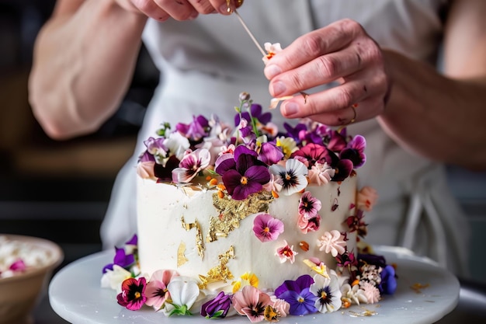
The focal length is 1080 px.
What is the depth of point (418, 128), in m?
1.220
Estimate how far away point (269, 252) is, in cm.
94.3
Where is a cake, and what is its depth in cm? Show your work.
Pixel: (250, 221)
Edges: (115, 249), (371, 207)
Size in the image = sqrt((371 - 115)**2 + (249 - 207)**2) = 259 px
Actual size ~ 22.7 cm
Depth = focal length * actual size / size in the image = 1080 * 22.7 / 259 = 94.7 cm
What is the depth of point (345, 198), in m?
0.985
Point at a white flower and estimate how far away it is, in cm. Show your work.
Pixel: (327, 292)
Edges: (329, 271), (329, 311)
Size in the image = 311 - 271 = 40 px
Actual size ~ 3.5 cm
Depth = focal length * actual size / size in the image = 1080 * 3.5 / 40 = 94.5 cm
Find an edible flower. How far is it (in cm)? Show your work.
Pixel: (243, 174)
Edges: (227, 158), (261, 190)
Size in the image = sqrt((261 - 227)**2 + (190 - 158)**2) = 47 px
Actual size ~ 3.9 cm
Depth = focal length * actual size / size in the image = 1080 * 3.9 / 47 = 89.6 cm
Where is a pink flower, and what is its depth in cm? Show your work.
Pixel: (158, 288)
Edges: (152, 306), (166, 270)
Size in the image = sqrt((166 - 152)**2 + (306 - 270)**2) = 39 px
Actual size ~ 3.3 cm
Depth = focal length * actual size / size in the image = 1080 * 3.3 / 39 = 91.4 cm
